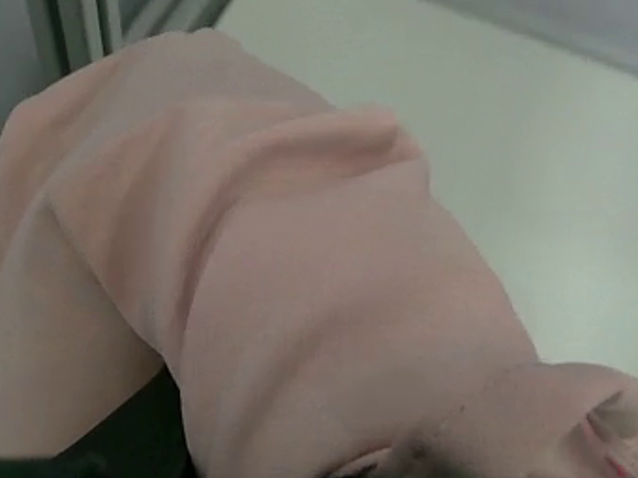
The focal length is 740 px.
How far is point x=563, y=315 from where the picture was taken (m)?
approx. 0.502 m

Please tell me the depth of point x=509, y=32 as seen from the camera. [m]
approx. 0.626 m

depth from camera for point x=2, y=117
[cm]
approx. 43.7 cm

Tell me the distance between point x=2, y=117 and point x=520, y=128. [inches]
approx. 14.7 in

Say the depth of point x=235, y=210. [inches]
approx. 3.9 in

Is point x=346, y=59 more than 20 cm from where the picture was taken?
yep

